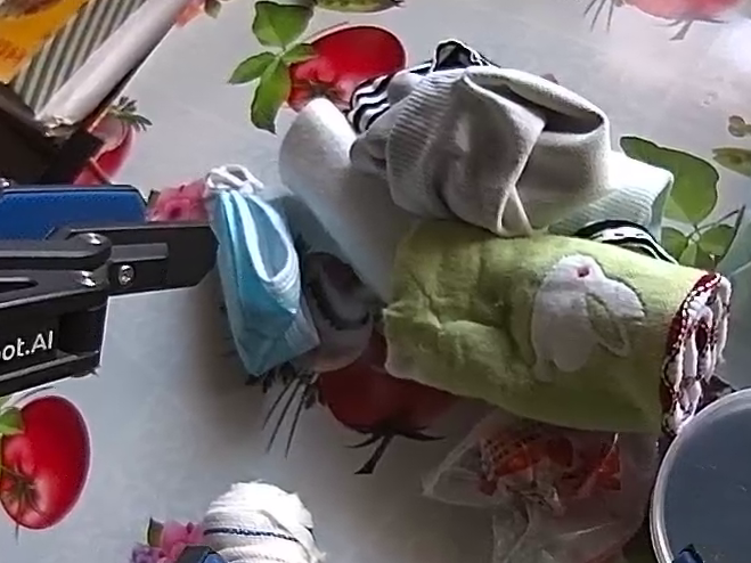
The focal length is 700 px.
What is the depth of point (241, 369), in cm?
29.7
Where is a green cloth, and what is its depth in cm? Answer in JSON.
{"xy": [563, 332], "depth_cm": 20.8}
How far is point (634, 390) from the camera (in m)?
0.199
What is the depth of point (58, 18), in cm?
44.7
